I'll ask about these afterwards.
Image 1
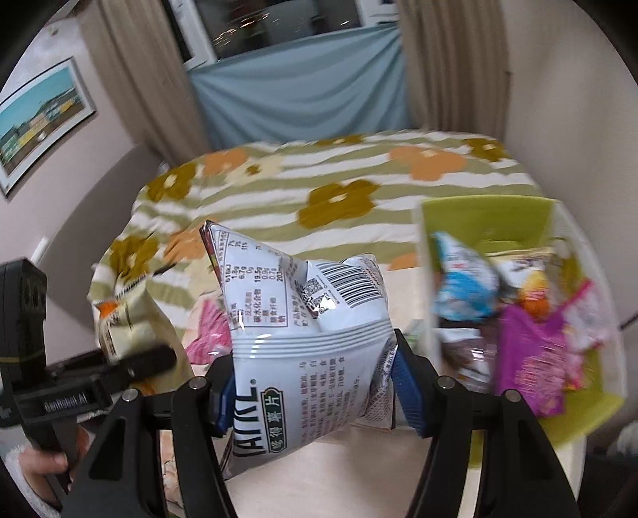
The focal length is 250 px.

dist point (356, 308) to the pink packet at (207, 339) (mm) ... 279
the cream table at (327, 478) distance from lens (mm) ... 249
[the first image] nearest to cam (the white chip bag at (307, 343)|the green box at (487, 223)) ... white chip bag
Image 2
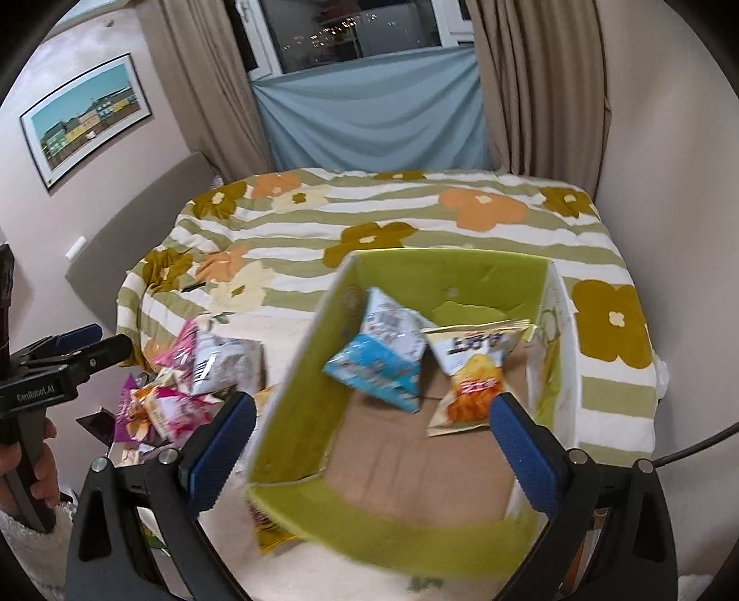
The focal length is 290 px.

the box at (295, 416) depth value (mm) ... 264
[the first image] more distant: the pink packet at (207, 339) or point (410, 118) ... point (410, 118)
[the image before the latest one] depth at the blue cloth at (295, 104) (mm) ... 1145
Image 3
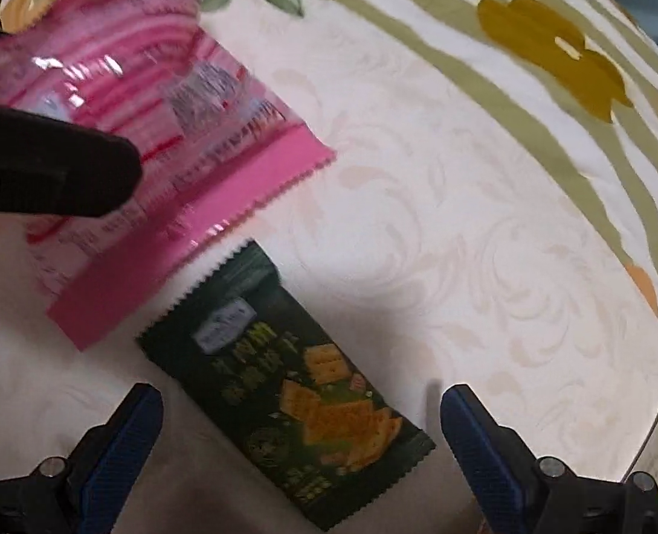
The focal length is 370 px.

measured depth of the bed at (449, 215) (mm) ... 140
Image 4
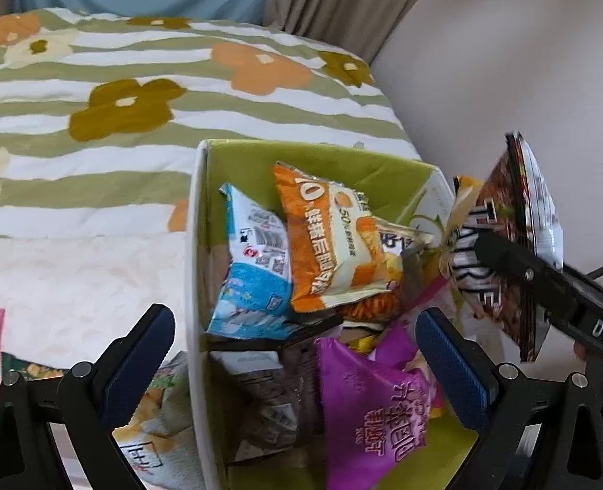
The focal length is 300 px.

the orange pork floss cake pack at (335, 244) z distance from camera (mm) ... 217
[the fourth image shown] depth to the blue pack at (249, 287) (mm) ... 223
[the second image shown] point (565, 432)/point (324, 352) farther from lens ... point (324, 352)
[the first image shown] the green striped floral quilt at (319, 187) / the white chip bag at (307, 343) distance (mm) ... 822
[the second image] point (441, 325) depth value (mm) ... 372
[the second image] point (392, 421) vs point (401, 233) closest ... point (392, 421)
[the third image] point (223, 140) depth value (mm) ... 100
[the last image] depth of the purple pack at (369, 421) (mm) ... 173
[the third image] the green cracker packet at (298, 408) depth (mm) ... 110
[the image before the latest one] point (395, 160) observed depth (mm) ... 140
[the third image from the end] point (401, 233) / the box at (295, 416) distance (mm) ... 685
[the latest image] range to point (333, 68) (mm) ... 947
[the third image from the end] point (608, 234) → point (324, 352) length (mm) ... 930
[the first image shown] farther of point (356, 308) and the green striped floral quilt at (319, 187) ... green striped floral quilt at (319, 187)
